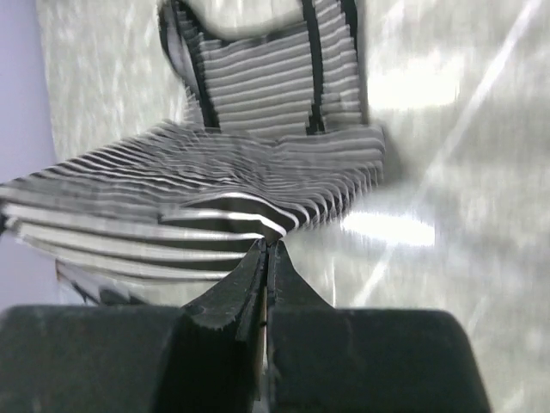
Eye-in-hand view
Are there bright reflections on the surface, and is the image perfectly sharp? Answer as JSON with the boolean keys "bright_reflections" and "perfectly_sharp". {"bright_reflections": true, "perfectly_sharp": false}
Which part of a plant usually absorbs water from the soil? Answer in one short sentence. The roots usually absorb water from the soil.
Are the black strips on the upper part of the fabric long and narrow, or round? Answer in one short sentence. They are long and narrow.
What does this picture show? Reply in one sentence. A dark gripper is at a piece of striped grey, black and white fabric with black edging, above a shiny, pale grey surface.
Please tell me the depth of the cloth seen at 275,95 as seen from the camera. 31.3 cm
